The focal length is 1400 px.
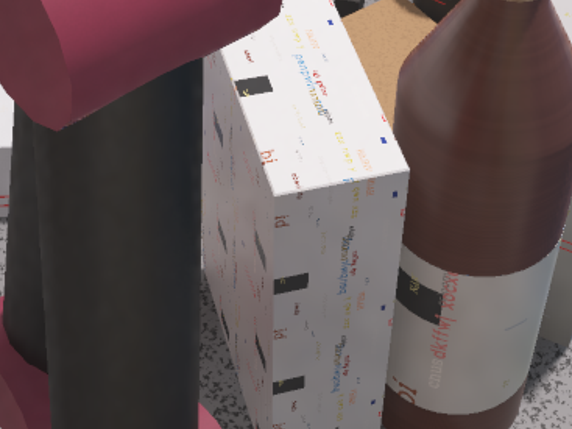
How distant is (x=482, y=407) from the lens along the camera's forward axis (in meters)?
0.731

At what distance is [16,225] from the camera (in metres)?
0.514

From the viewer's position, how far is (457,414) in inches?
28.82

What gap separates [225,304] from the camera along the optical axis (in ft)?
2.577

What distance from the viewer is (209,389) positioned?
790 millimetres

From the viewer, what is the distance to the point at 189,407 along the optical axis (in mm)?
474

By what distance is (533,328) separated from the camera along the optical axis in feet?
2.310

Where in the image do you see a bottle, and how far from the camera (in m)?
(482, 197), 0.606 m
